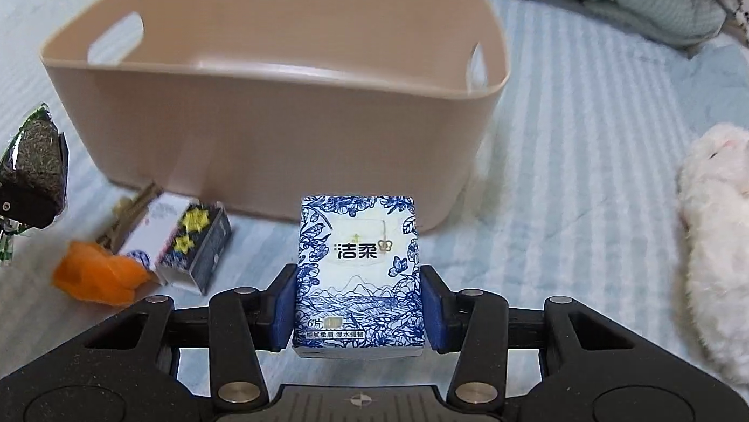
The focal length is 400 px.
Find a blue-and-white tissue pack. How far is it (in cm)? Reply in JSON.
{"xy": [358, 273], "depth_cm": 12.7}
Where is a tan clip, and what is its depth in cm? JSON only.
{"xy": [126, 214], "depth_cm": 23.4}
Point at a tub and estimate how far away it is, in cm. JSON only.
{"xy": [277, 133], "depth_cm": 19.2}
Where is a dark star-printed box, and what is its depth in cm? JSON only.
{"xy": [199, 241], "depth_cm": 21.3}
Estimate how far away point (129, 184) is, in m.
0.259
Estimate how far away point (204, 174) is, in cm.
22.8
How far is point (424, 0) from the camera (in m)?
0.317
